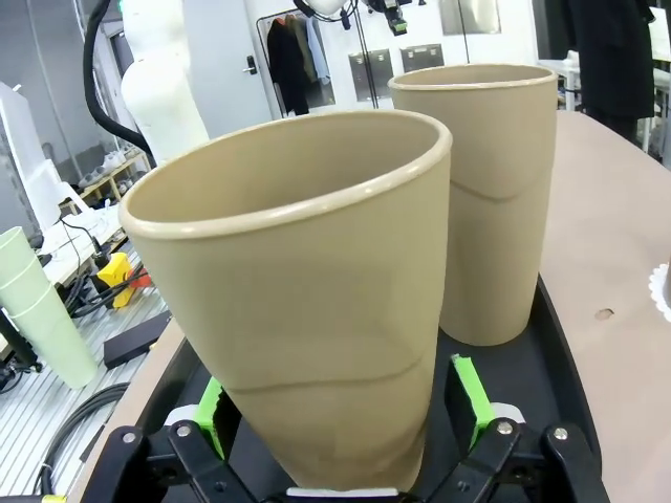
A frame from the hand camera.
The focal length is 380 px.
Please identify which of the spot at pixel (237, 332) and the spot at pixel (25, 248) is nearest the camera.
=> The spot at pixel (237, 332).
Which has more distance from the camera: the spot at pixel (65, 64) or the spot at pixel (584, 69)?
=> The spot at pixel (65, 64).
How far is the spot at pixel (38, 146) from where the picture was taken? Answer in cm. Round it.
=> 94 cm.
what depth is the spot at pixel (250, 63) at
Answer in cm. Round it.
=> 360 cm.
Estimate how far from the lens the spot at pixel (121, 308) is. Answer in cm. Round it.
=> 63 cm.
